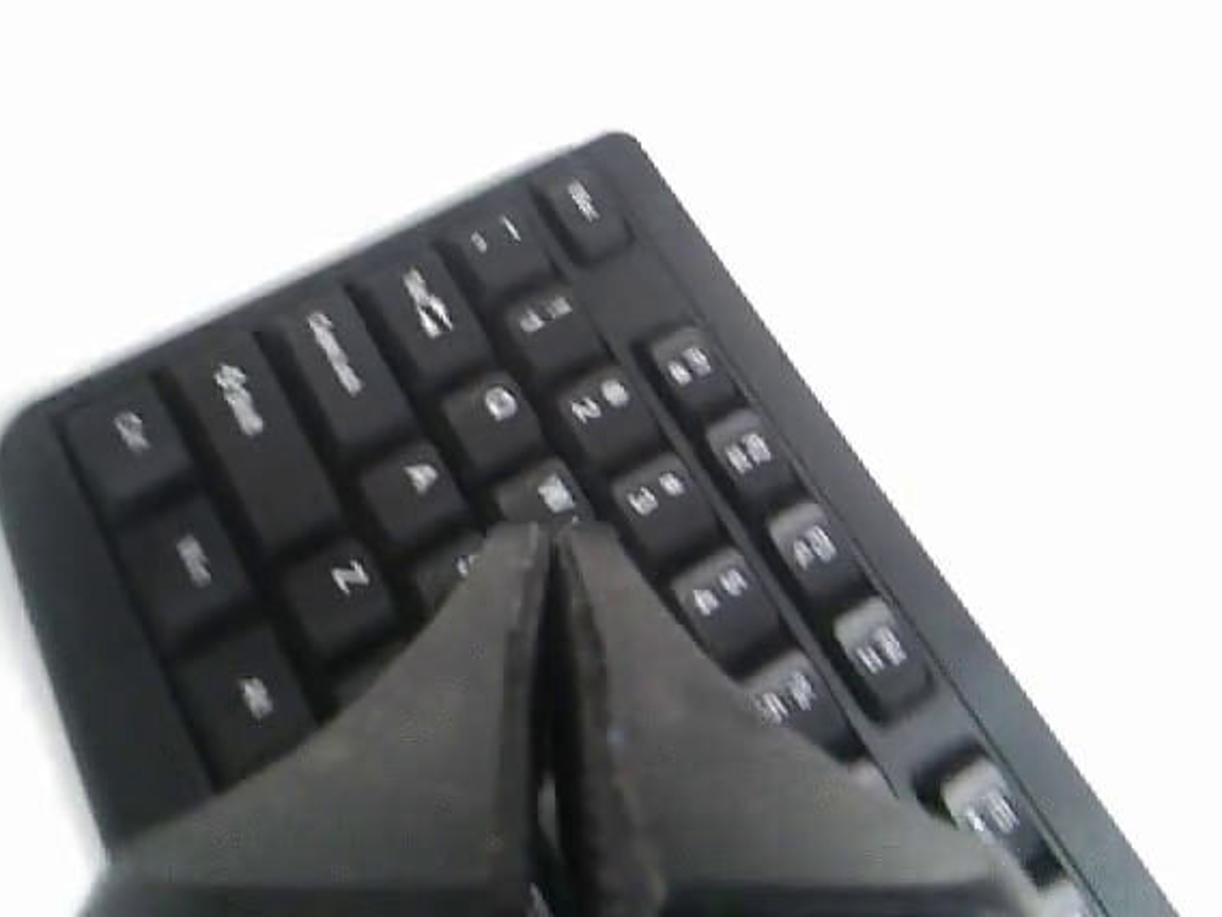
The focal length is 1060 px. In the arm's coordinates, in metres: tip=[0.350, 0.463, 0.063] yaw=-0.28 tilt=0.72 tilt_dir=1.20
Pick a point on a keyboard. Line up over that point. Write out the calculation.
Keyboard: at (244, 509)
Where the gripper would land: (497, 696)
Error right in the image ≈ -0.046 m
Error up in the image ≈ 0.028 m
Image right, in the arm's axes = (cos(yaw), sin(yaw)) = (cos(-0.28), sin(-0.28)) = (0.961, -0.276)
Image up, in the arm's axes = (-sin(yaw), cos(yaw)) = (0.276, 0.961)
Move = error right × image right + error up × image up = -0.046 × (0.961, -0.276) + 0.028 × (0.276, 0.961) = (-0.036, 0.040) m
New position = tip + move = (0.350, 0.463) + (-0.036, 0.040) = (0.314, 0.503) m
Length of the move = √((-0.036)² + 0.040²) = 0.054 m
Lined up to begin with (within 0.02 m)? 0.054 ≥ 0.02, so no
